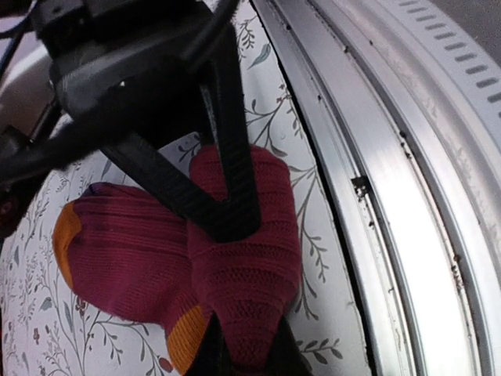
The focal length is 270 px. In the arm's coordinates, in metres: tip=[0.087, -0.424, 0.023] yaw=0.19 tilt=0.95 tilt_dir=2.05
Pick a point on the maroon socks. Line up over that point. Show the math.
Maroon socks: pixel (243, 258)
Where the gripper would land: (249, 319)
Error right in the picture ≈ 0.006 m (measured parallel to the ground, though from here the point appears left of the landing spot)
Error up in the picture ≈ 0.021 m
Picture right, in the arm's axes = (cos(yaw), sin(yaw)) = (cos(0.19), sin(0.19)) = (0.982, 0.189)
Picture up, in the arm's axes = (-sin(yaw), cos(yaw)) = (-0.189, 0.982)
Move = error right · picture right + error up · picture up = 0.006 · (0.982, 0.189) + 0.021 · (-0.189, 0.982) = (0.002, 0.022) m
New position = tip + move = (0.087, -0.424) + (0.002, 0.022) = (0.089, -0.402) m
Distance to move = √(0.002² + 0.022²) = 0.022 m
Lined up already (within 0.02 m)? 0.022 ≥ 0.02, so no
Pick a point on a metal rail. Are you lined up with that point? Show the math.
Metal rail: pixel (407, 196)
Where the gripper would land: (249, 319)
Error right in the picture ≈ 0.069 m
Error up in the picture ≈ 0.046 m
Picture right, in the arm's axes = (cos(yaw), sin(yaw)) = (cos(0.19), sin(0.19)) = (0.982, 0.189)
Picture up, in the arm's axes = (-sin(yaw), cos(yaw)) = (-0.189, 0.982)
Move = error right · picture right + error up · picture up = 0.069 · (0.982, 0.189) + 0.046 · (-0.189, 0.982) = (0.059, 0.058) m
New position = tip + move = (0.087, -0.424) + (0.059, 0.058) = (0.146, -0.366) m
Distance to move = √(0.059² + 0.058²) = 0.083 m
Lined up (within 0.02 m)? 0.083 ≥ 0.02, so no
